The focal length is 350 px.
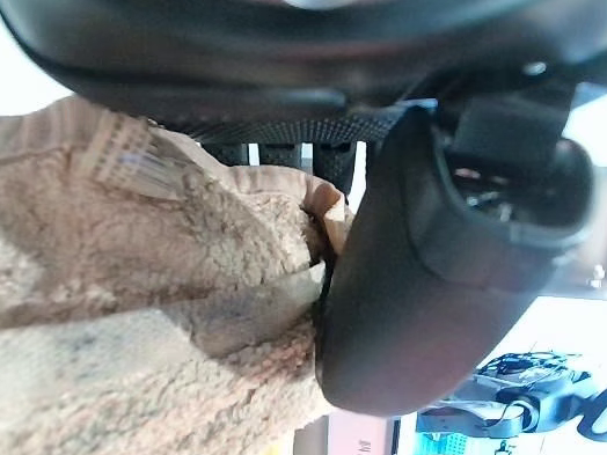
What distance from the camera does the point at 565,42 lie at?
0.048 m

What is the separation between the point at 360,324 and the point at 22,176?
0.088 metres

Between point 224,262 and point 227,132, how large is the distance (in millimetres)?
28

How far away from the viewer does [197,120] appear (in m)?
0.068

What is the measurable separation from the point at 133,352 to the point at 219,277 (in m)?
0.029

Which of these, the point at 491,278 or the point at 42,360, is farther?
the point at 42,360

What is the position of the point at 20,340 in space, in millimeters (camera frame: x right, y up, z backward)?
(-65, -26, -78)

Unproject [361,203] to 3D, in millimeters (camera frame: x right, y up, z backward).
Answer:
(11, 5, -67)

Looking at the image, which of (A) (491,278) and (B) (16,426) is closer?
(A) (491,278)

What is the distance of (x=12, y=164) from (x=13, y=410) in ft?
0.188

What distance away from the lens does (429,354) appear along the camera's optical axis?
67 millimetres

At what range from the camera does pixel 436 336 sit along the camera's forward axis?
6.3 centimetres

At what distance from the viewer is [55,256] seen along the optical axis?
85mm

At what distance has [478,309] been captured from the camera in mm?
56

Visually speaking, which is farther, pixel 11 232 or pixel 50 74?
pixel 11 232

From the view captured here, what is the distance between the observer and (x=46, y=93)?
24.6cm

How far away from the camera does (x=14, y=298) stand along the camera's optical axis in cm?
8.1
